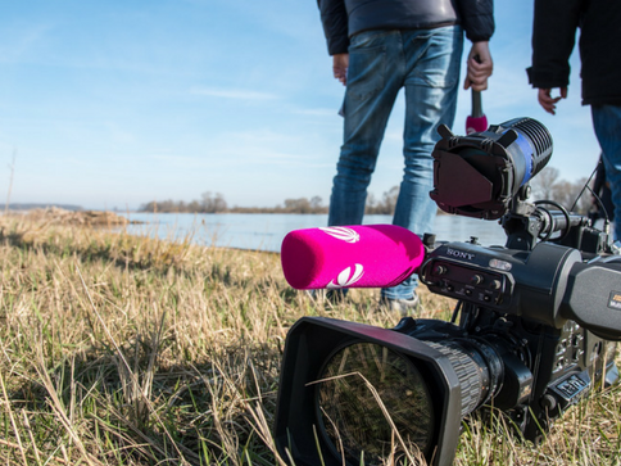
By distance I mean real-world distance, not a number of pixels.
Straight-line distance, point x=522, y=277 to point x=489, y=153: 13.2 cm.
Seen from the camera, point x=522, y=277 lies at a depth of 59.7 cm.
The microphone at x=350, y=257 is at a depth of 57.9 cm.
Along the camera's viewing axis, point x=291, y=408 is 67.0 cm out.
Point x=489, y=153 lies at roughly 62.5 cm from the camera.
By my estimate, point x=397, y=389 is 61.2 cm from the camera.
Point x=397, y=389 lies at a distance from the microphone at x=350, y=257 of about 14.4 cm.
